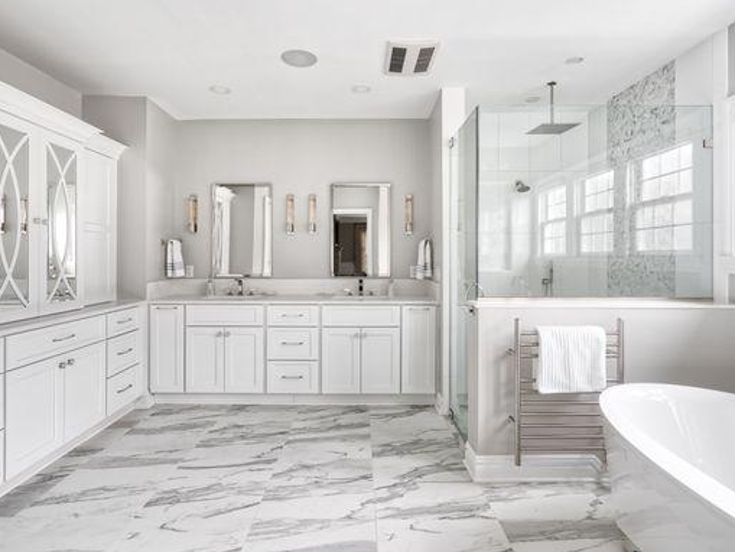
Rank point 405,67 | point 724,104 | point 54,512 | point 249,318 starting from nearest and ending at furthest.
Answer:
point 54,512, point 724,104, point 405,67, point 249,318

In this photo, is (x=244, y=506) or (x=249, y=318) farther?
(x=249, y=318)

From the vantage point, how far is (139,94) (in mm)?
3920

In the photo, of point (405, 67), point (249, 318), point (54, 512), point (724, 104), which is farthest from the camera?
point (249, 318)

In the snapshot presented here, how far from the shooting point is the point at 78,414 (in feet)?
9.81

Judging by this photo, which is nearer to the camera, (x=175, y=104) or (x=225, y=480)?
(x=225, y=480)

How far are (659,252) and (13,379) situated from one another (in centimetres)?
371

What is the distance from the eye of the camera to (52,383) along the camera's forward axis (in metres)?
2.74

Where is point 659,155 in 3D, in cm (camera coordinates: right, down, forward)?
(179, -74, 295)

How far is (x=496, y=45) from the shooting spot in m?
3.05

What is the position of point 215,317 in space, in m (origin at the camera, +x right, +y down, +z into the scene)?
(-1.27, 0.34, 3.96)

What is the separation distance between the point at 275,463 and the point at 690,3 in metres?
3.46

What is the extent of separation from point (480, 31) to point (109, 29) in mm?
2229

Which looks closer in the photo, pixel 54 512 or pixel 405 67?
pixel 54 512

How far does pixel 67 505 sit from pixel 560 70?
4.05 metres

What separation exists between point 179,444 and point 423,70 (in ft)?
10.1

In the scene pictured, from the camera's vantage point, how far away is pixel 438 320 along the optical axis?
397 cm

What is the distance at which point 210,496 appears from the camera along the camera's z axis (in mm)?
2485

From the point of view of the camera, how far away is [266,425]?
3.56 m

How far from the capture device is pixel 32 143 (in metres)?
2.85

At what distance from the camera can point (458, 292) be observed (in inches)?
136

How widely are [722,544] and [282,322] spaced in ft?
10.4

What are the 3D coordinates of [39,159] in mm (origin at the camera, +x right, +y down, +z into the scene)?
(-2023, -717, 2916)
